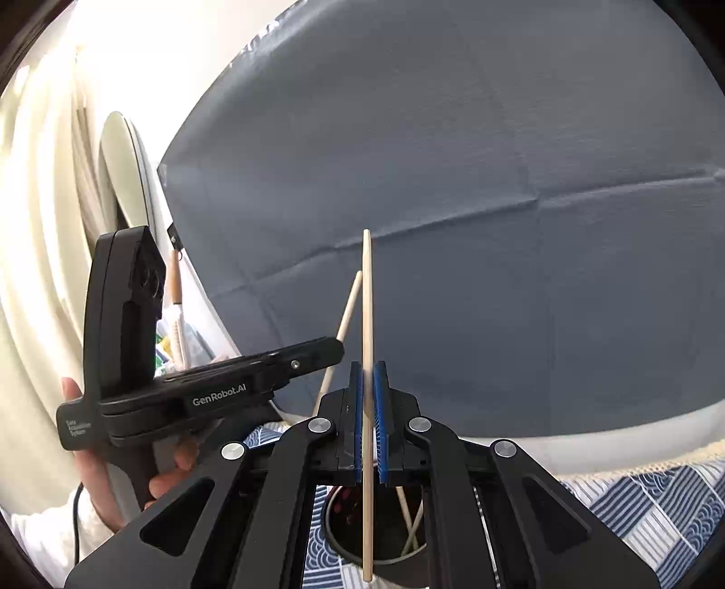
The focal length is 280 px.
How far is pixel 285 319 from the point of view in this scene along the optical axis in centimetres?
41.3

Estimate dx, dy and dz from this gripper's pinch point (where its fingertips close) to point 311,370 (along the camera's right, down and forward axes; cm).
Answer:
(-3.2, 0.6, 3.8)

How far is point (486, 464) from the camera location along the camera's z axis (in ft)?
0.21

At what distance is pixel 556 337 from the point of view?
0.22m

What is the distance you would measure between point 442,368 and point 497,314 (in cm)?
10.0

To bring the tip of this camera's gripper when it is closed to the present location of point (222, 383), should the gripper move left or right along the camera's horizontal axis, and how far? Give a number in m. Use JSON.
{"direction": "left", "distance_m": 0.060}

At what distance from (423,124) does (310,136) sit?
12.0 centimetres

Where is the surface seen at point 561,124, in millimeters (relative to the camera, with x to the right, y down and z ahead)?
(153, -137, 140)

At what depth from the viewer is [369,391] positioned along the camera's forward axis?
0.378 ft

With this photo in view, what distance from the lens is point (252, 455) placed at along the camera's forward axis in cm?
6.7

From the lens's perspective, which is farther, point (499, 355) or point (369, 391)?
point (499, 355)

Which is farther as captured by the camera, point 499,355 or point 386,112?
point 499,355

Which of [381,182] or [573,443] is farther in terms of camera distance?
[573,443]

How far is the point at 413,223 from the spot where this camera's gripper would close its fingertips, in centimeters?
16.6

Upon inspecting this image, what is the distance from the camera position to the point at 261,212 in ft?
1.09

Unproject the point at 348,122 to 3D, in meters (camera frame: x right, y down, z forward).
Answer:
(-0.013, -0.170, 0.224)

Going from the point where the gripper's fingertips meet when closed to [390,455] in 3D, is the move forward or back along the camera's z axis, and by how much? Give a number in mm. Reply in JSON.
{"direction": "back", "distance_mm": 58}

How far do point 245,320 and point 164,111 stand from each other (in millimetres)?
457

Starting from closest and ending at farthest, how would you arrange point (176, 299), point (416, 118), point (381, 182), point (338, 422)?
point (338, 422) → point (416, 118) → point (381, 182) → point (176, 299)

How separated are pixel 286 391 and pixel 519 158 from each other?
55.1 centimetres

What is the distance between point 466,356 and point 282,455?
10.27 inches

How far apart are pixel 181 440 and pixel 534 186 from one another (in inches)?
11.47

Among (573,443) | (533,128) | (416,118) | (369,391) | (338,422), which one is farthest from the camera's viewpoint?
(573,443)

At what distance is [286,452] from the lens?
0.216 feet

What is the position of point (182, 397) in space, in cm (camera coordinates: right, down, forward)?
(-7.1, 3.8, 8.9)

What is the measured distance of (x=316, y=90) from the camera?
0.718 feet

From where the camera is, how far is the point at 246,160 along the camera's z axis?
0.30 meters
